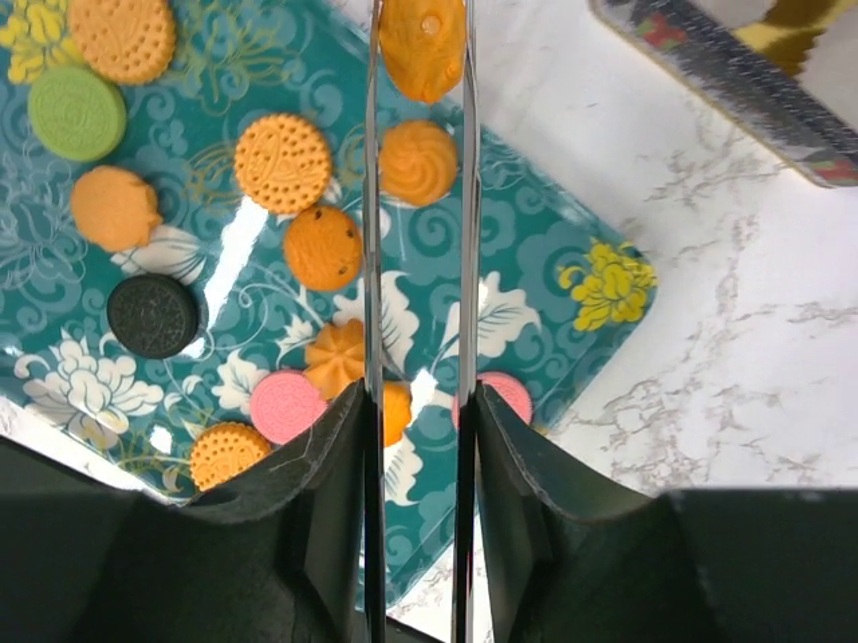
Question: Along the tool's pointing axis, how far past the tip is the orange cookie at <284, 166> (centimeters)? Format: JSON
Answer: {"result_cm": 14.4}

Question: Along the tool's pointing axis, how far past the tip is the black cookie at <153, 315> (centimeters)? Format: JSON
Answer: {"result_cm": 9.9}

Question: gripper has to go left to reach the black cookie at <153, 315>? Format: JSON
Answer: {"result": true}

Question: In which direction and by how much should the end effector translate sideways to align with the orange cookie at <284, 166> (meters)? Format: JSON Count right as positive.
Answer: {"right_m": -0.067}

